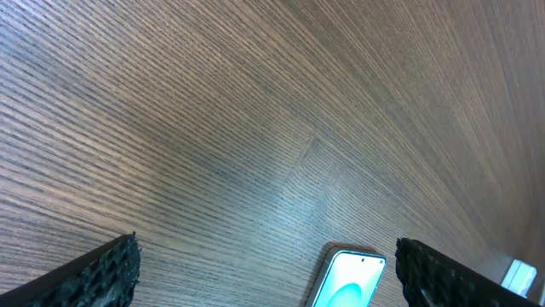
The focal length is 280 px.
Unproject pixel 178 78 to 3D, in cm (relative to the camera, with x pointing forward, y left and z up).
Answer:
(12.8, 4.4, 3.5)

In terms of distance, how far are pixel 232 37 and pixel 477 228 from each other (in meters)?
0.394

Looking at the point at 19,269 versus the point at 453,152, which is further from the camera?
the point at 453,152

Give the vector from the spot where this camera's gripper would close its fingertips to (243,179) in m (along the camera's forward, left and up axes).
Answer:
(0.062, 0.016, 0.019)

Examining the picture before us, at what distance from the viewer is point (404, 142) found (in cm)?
23.0

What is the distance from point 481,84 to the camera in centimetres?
27.6

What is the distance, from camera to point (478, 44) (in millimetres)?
256

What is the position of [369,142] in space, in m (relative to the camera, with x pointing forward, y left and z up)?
(0.207, -0.072, 0.009)

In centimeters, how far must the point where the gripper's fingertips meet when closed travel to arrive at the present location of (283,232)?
8.8

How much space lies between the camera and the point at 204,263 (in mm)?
156

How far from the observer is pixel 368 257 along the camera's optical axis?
22.3 centimetres

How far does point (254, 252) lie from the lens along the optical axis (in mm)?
173

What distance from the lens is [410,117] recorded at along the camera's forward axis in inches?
8.95

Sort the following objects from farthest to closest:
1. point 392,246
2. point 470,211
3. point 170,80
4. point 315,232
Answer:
point 470,211 → point 392,246 → point 315,232 → point 170,80

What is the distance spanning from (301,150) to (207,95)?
6.9 centimetres

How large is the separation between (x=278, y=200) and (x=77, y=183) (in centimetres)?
10.5

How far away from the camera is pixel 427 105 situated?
23.6cm

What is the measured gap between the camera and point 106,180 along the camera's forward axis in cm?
12.1

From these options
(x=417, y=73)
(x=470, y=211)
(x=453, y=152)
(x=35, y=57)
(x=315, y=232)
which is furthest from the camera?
(x=470, y=211)

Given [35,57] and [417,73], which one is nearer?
[35,57]

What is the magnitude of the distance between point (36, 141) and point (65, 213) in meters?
0.032

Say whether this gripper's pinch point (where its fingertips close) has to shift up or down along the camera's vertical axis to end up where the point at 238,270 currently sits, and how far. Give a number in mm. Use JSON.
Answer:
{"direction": "down", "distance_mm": 38}

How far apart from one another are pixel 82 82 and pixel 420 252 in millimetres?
138

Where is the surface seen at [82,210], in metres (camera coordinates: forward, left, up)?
(0.118, 0.083, -0.024)

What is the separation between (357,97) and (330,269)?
0.412 ft

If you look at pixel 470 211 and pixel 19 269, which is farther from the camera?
pixel 470 211

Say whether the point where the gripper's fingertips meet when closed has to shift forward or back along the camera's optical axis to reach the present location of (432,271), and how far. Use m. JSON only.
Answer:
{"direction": "back", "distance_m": 0.017}
